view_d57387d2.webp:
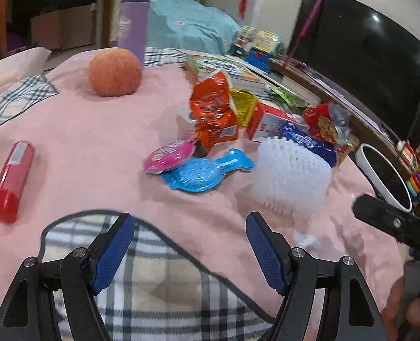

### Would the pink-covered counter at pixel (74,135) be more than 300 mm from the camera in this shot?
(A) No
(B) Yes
(A) No

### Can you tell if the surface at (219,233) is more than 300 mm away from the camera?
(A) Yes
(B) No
(B) No

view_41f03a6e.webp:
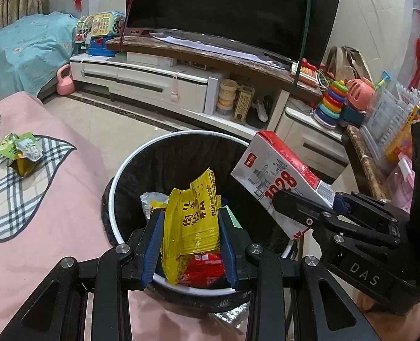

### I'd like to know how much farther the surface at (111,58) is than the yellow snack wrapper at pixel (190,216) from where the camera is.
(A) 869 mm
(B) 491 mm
(A) 869 mm

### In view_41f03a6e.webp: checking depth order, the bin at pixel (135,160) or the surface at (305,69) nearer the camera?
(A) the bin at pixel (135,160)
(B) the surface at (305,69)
(A) the bin at pixel (135,160)

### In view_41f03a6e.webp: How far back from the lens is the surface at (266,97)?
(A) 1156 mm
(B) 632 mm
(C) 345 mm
(A) 1156 mm

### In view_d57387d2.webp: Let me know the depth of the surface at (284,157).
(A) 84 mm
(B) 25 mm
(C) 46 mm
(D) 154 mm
(D) 154 mm

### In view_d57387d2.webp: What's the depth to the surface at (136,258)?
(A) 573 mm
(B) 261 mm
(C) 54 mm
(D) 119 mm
(D) 119 mm

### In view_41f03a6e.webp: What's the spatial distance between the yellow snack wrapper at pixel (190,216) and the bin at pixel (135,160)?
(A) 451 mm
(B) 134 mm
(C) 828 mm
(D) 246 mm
(B) 134 mm

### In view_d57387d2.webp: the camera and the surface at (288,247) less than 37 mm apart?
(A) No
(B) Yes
(A) No

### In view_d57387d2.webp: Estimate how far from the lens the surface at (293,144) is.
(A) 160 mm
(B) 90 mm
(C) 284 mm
(A) 160 mm

